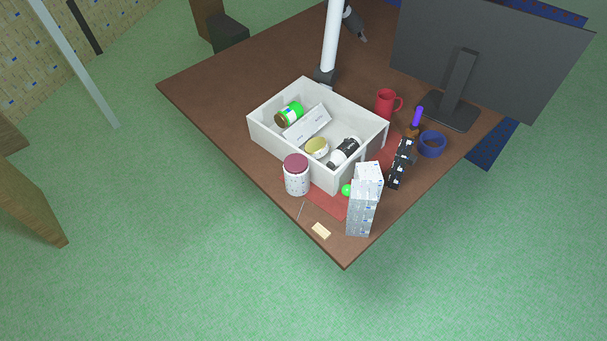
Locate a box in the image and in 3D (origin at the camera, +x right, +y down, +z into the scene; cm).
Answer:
(306, 125), at (1.1, -16.1, 122.3)

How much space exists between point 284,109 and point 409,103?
0.544 metres

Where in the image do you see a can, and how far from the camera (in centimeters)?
(317, 147), 116.5 centimeters

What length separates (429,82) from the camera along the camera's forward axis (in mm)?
1328

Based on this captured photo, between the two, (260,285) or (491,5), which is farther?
(260,285)

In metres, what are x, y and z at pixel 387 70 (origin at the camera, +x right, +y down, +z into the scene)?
(0.379, -0.452, 1.537)

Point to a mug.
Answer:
(386, 105)

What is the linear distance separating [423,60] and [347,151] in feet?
1.549

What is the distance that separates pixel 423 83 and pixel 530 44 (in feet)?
1.571

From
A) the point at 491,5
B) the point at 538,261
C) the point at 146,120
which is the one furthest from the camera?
the point at 146,120

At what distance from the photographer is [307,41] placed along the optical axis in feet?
5.558

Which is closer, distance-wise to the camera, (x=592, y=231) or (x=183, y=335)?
(x=183, y=335)

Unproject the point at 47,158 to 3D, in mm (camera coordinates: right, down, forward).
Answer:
(-1657, -77, 2215)

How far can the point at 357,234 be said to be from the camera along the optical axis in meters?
1.033

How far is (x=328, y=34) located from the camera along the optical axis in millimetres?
1201

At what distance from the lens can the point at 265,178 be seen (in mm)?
1190

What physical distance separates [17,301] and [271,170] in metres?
1.493

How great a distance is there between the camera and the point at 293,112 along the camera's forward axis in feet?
3.925

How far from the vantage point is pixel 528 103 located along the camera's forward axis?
44.64 inches

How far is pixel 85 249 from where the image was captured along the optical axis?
1813 millimetres
